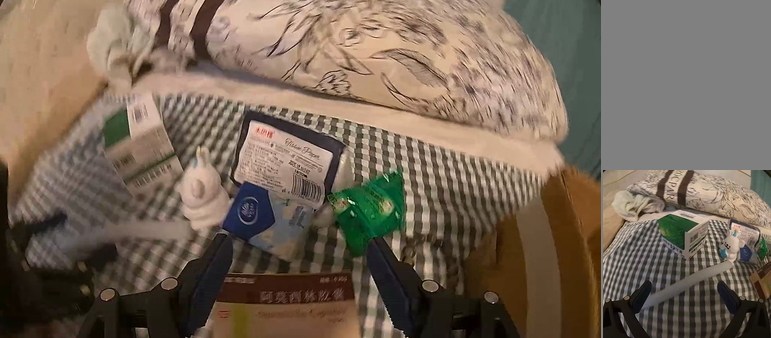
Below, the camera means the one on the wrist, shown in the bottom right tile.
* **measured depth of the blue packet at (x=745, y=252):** 17.1 centimetres
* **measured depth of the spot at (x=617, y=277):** 13.6 centimetres
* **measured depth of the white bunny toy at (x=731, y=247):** 15.2 centimetres
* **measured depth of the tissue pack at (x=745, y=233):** 18.5 centimetres
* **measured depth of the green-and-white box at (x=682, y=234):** 13.5 centimetres
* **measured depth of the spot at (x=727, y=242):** 15.9 centimetres
